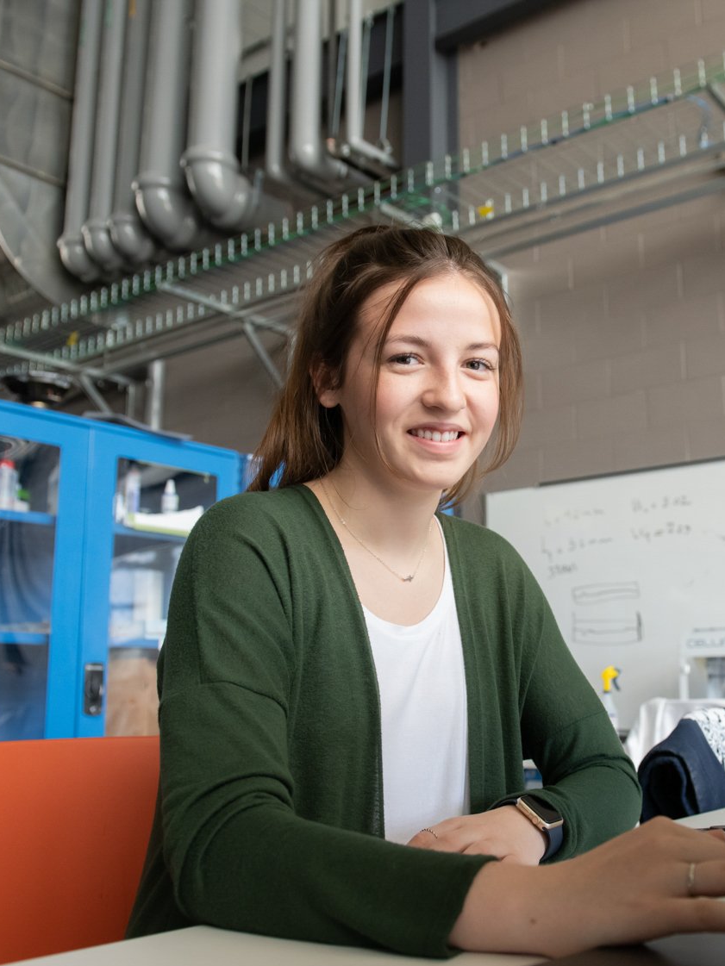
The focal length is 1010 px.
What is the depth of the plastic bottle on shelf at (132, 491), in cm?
320.5
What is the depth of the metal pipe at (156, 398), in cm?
447.7
